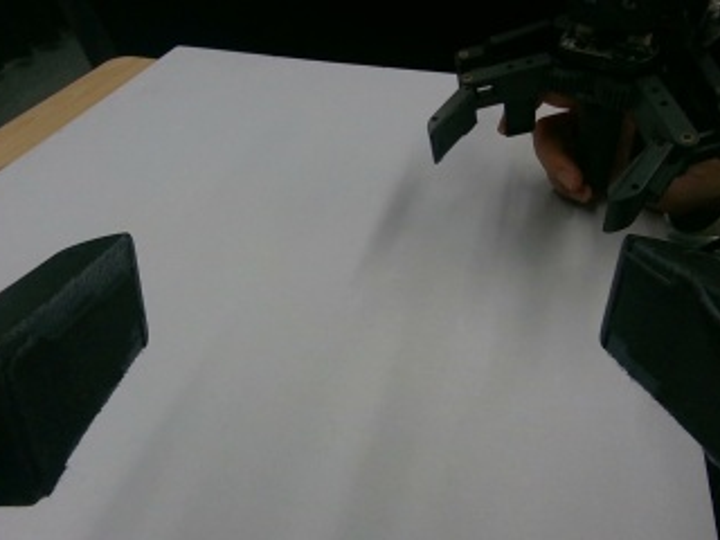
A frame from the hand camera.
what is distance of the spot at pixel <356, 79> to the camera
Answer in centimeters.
49.1 centimetres
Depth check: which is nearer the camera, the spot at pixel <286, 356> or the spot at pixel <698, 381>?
the spot at pixel <698, 381>
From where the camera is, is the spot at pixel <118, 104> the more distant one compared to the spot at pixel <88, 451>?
yes
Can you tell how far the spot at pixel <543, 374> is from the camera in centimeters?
25.3 centimetres
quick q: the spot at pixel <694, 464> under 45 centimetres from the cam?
yes
